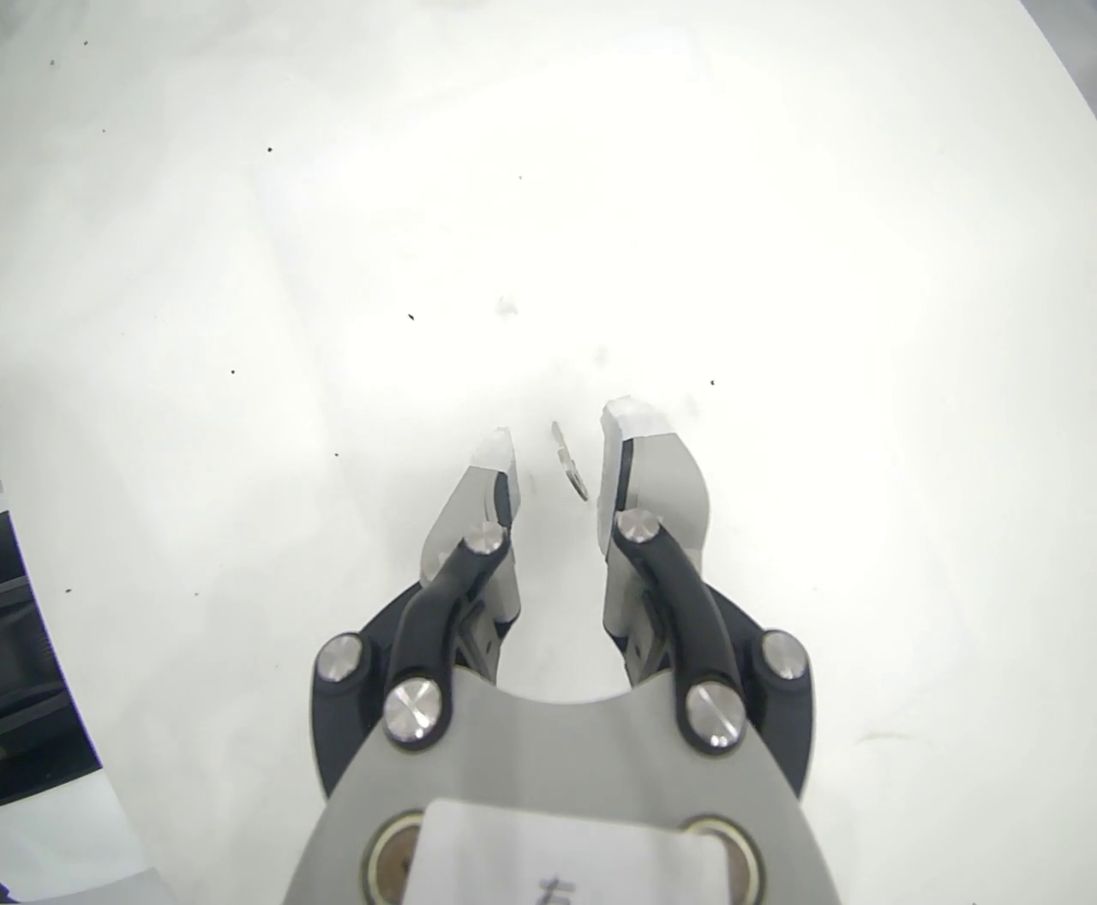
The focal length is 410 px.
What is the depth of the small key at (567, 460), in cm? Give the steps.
True span ≈ 3.1 cm
Edges: (551, 424), (585, 502)
Span in the image = √((585 - 551)² + (502 - 424)²) = 85 px
Distance from the camera = focal length × true span / span in the image = 410 × 3.1 / 85 = 15.0 cm
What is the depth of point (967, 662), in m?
0.15
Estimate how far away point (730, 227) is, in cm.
16.6
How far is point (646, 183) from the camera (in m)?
0.17
